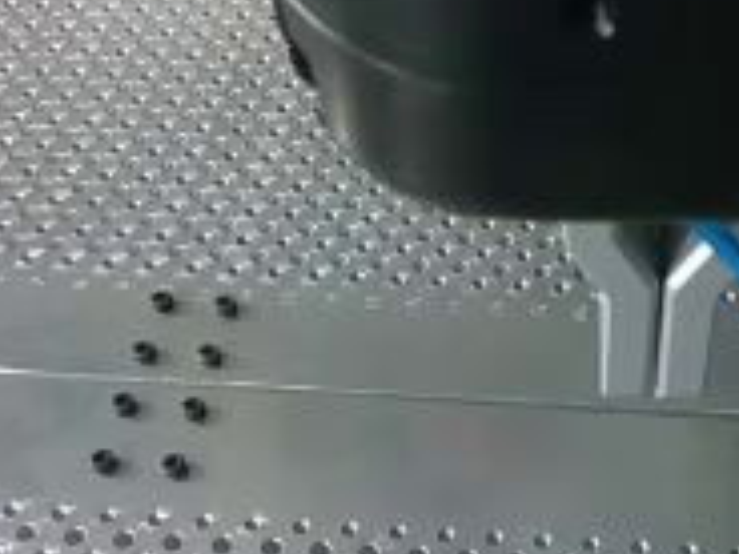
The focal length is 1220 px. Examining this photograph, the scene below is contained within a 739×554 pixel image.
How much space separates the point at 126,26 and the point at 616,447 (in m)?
0.403

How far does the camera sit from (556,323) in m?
0.567

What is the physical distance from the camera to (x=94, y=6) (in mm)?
767

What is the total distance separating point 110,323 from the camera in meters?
0.594

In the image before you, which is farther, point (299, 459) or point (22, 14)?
point (22, 14)

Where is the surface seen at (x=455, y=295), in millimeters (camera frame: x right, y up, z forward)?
(41, -9, 585)

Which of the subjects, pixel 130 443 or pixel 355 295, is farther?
pixel 355 295

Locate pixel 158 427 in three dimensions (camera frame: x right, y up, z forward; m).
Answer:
(-0.091, -0.066, 0.550)

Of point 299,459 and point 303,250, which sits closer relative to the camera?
point 299,459

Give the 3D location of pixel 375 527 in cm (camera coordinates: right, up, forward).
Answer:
(0.2, -10.3, 50.3)

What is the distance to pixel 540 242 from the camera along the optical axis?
604 millimetres

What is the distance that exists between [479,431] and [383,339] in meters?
0.070

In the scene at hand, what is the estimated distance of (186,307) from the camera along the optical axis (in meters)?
0.596

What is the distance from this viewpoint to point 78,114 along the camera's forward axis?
0.699m

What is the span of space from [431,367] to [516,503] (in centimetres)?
8.2

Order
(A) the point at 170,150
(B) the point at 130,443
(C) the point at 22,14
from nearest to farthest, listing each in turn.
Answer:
(B) the point at 130,443
(A) the point at 170,150
(C) the point at 22,14

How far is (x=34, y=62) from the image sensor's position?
2.404 ft

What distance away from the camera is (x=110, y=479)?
0.535 metres

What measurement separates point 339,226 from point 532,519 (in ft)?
0.641

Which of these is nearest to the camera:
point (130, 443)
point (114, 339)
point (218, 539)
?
point (218, 539)

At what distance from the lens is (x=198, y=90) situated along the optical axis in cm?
70.5

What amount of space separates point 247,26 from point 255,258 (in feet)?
0.615

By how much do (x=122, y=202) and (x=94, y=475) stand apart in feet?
0.545
